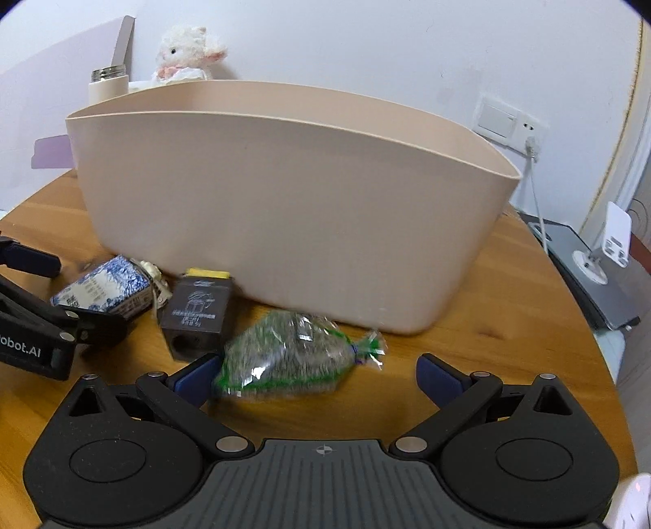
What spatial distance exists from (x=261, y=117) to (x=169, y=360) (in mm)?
134

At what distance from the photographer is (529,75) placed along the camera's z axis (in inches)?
15.65

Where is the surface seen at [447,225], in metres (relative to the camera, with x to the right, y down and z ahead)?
(0.055, -0.027, 0.126)

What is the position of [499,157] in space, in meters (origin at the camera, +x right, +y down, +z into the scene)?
(0.113, -0.082, 0.158)

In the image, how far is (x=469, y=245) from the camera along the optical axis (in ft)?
0.443

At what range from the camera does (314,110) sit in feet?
0.913

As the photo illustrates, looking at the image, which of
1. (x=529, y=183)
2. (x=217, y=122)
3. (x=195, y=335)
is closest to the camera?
(x=217, y=122)

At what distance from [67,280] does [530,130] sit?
782 mm

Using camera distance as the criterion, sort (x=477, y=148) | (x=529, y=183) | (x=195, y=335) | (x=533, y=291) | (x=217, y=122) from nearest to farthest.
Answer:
(x=217, y=122)
(x=195, y=335)
(x=477, y=148)
(x=533, y=291)
(x=529, y=183)

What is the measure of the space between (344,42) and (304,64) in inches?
3.65

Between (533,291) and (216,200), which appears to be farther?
(533,291)

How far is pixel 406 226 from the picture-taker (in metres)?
0.129

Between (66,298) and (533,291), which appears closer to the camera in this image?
(66,298)

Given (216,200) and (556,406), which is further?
(216,200)

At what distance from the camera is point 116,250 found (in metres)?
0.199

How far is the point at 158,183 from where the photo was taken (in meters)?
0.140

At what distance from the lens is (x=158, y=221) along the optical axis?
160 mm

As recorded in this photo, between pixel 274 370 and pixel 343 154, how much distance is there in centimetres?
9.7

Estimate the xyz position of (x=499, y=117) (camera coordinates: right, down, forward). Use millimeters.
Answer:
(363, -345, 476)

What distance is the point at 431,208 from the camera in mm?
121

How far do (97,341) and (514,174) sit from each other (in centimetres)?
24.3

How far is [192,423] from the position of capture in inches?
2.51

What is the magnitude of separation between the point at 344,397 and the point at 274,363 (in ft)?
0.155
